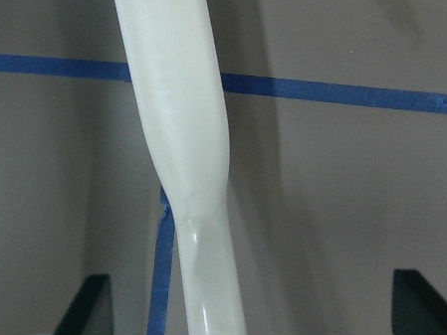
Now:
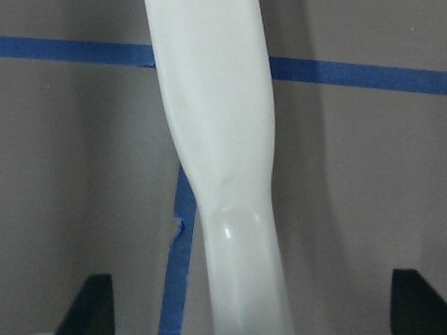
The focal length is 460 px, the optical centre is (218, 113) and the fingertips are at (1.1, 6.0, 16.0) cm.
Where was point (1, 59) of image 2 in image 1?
[11, 74]
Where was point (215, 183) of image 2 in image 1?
[183, 196]
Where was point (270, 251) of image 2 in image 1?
[227, 255]
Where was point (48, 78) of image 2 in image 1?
[51, 91]
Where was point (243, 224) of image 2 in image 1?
[206, 231]
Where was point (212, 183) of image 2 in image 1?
[181, 196]
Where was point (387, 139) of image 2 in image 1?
[330, 144]
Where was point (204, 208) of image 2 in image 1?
[176, 216]
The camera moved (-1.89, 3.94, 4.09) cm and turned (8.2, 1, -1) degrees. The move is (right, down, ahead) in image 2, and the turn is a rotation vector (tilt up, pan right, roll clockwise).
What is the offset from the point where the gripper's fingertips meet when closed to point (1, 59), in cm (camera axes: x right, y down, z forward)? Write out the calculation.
Match in image 1: (11, 74)
Lens distortion: small
With the camera's turn undone = (11, 74) rotated by (-8.2, -1, 1) degrees = (2, 136)
Shift in y = 136 - 59 = 77 px
Pixels from centre = 136 - 113 = 23 px
Depth = (focal length · move down - pixels from centre · move ahead) / shift = (460 · 3.94 - 23 · 4.09) / 77 = (1812.4 - 94.07) / 77 = 1718.33 / 77 = 22.3 cm
Right of the camera = (x - centre x) · depth / focal length = (1 - 218) · 22.3 / 460 = -10.5 cm
Down from the camera = (y - centre y) · depth / focal length = (59 - 113) · 22.3 / 460 = -2.6 cm
Offset = (right, down, depth) - fingertips = (-10.5, -2.6, 22.3) - (1.1, 6.0, 16.0) = (-11.6, -8.6, 6.3) cm
Between the fingers? no
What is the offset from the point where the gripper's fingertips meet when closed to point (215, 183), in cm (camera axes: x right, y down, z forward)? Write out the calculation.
Match in image 1: (183, 196)
Lens distortion: small
With the camera's turn undone = (183, 196) rotated by (-8.2, -1, 1) degrees = (171, 266)
Shift in y = 266 - 183 = 83 px
Pixels from centre = 266 - 113 = 153 px
Depth = (focal length · move down - pixels from centre · move ahead) / shift = (460 · 3.94 - 153 · 4.09) / 83 = (1812.4 - 625.77) / 83 = 1186.63 / 83 = 14.3 cm
Right of the camera = (x - centre x) · depth / focal length = (215 - 218) · 14.3 / 460 = -0.1 cm
Down from the camera = (y - centre y) · depth / focal length = (183 - 113) · 14.3 / 460 = 2.2 cm
Offset = (right, down, depth) - fingertips = (-0.1, 2.2, 14.3) - (1.1, 6.0, 16.0) = (-1.2, -3.8, -1.7) cm
Between the fingers? no
